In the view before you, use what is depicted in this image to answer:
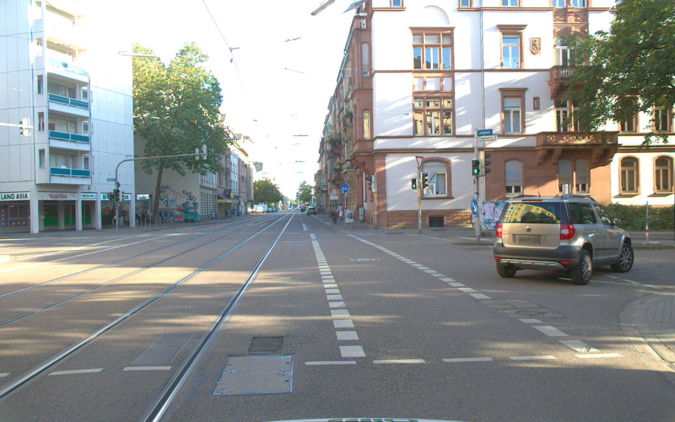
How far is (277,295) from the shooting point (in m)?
9.85

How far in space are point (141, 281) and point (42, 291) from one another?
74.7 inches

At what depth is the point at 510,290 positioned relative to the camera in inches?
393

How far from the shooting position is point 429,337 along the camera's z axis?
6581 millimetres

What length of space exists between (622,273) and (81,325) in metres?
10.7

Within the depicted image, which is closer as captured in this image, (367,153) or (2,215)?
(367,153)

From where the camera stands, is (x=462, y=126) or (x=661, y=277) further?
(x=462, y=126)

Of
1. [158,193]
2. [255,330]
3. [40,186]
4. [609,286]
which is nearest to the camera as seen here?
[255,330]

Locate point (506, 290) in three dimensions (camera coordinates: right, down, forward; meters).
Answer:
(2.88, 1.40, 10.04)

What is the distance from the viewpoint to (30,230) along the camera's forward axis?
4917cm

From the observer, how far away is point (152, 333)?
6977mm

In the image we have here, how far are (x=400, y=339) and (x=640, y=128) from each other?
37.2 m

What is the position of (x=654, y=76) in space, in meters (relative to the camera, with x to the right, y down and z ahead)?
(13.75, -5.52, 25.08)

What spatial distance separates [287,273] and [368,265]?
2272 millimetres

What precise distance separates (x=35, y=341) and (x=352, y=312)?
400cm

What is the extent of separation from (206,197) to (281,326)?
71.6 metres

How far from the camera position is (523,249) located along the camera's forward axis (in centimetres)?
1090

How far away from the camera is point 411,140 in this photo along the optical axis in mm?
36745

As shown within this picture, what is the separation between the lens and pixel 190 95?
6283 centimetres

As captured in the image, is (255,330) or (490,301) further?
(490,301)

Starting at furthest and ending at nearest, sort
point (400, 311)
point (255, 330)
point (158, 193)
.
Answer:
point (158, 193) > point (400, 311) > point (255, 330)

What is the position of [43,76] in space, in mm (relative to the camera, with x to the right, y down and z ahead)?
(-23237, -9692, 44061)

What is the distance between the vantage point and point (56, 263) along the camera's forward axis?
1800 cm
